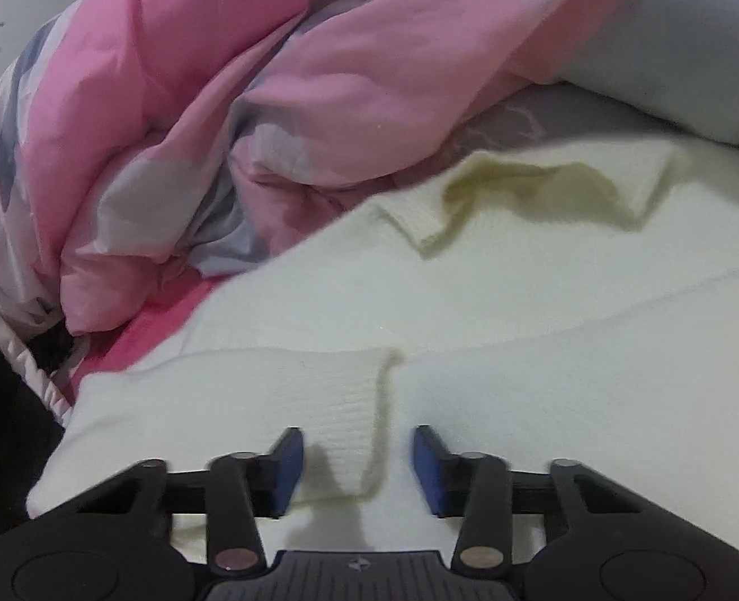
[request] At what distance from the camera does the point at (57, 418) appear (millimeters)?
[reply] 306 millimeters from the camera.
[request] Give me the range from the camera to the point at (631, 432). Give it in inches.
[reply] The camera is 5 inches from the point at (631, 432).
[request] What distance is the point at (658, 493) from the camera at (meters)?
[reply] 0.10 meters.
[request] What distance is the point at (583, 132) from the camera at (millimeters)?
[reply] 180 millimeters from the camera.
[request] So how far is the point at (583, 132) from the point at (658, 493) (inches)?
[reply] Approximately 7 inches.
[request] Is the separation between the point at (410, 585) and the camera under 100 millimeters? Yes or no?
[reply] yes
